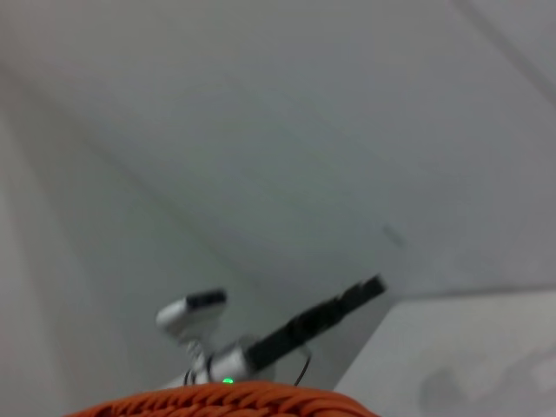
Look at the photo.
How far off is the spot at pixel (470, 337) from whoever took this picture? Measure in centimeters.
71.4 centimeters
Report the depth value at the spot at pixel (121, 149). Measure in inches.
45.7 inches
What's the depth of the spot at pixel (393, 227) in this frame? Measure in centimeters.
76.4 centimeters
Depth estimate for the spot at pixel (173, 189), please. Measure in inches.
45.1 inches
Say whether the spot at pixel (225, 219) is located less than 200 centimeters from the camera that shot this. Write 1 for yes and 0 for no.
1
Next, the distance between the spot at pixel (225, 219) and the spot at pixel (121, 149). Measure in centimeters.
28.9 centimeters
